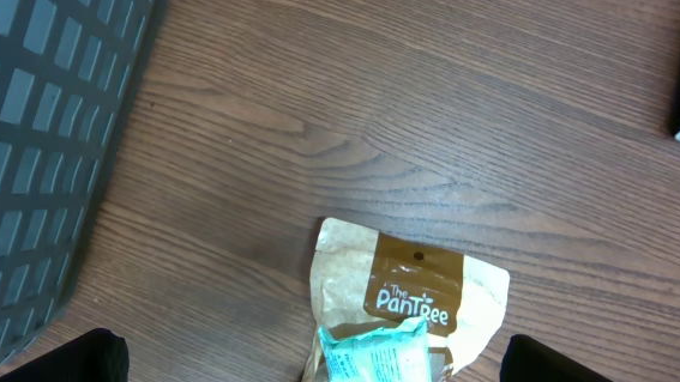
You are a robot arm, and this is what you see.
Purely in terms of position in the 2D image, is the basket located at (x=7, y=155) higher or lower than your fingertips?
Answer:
higher
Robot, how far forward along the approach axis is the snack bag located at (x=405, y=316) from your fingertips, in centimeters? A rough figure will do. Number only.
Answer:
14
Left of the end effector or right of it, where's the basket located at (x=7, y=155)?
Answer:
left
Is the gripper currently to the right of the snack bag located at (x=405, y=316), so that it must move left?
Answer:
nope
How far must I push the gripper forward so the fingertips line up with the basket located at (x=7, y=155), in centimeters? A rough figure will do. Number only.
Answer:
10
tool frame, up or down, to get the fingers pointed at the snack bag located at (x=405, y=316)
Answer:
down
